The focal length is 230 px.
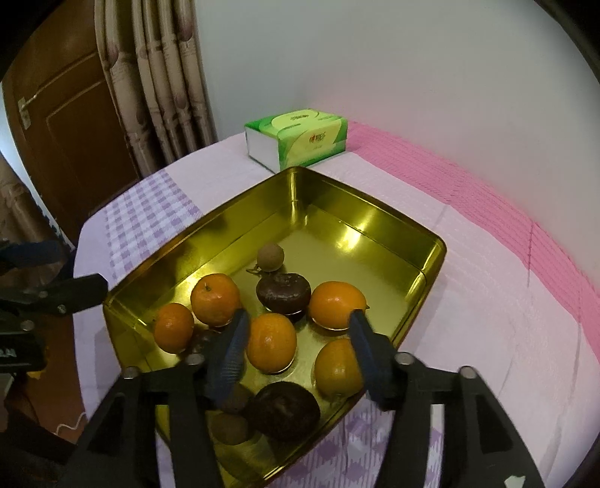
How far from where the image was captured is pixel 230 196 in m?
0.28

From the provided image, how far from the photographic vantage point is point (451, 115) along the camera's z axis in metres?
0.28

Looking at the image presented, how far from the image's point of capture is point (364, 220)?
214 mm

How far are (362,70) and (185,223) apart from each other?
1.450ft

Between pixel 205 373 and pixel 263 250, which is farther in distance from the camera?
pixel 263 250

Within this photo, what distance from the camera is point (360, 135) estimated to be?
0.40m

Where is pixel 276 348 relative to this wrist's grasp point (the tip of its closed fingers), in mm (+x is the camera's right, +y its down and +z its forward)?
(-15, 22, 8)

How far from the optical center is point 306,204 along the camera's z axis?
25.7 centimetres

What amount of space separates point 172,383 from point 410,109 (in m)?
0.49

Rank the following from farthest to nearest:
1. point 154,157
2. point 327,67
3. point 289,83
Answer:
1. point 154,157
2. point 289,83
3. point 327,67

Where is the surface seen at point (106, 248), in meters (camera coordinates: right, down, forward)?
(-0.264, -0.008, 0.239)

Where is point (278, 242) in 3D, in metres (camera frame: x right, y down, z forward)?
(-0.019, -0.012, 0.228)

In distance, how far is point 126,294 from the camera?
15.4cm

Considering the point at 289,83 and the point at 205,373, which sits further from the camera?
the point at 289,83

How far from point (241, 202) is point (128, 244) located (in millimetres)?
171

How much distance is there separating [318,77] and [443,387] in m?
0.60

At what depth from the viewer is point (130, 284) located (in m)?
0.15

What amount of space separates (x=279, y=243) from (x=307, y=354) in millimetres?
110

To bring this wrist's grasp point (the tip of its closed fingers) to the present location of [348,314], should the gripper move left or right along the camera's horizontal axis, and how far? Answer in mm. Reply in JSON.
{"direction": "right", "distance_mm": 33}

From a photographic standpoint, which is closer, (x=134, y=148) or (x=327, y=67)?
(x=327, y=67)

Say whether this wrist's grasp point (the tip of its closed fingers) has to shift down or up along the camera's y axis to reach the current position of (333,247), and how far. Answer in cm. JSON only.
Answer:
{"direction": "up", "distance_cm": 4.4}

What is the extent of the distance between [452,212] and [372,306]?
0.620 feet

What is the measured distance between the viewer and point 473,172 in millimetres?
310

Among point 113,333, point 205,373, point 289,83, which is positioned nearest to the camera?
point 205,373

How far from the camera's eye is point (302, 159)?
1.003 feet

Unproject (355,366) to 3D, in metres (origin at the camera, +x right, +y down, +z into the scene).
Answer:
(0.034, 0.066, 0.123)

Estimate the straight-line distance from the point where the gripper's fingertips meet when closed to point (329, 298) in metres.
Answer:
0.03
